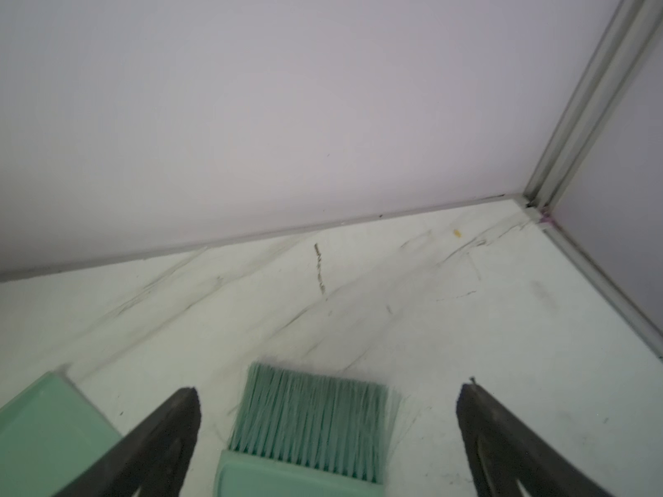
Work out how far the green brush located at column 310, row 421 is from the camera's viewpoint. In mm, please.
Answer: I'd estimate 228 millimeters.
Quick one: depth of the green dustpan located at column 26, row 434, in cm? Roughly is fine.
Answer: Roughly 23 centimeters from the viewpoint.
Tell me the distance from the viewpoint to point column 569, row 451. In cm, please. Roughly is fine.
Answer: Maybe 21 centimeters.
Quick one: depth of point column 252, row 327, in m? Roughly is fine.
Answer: Somewhere near 0.28 meters.
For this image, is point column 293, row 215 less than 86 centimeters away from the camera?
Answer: Yep.
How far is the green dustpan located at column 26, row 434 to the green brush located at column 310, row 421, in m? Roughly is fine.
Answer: Approximately 0.24 meters.
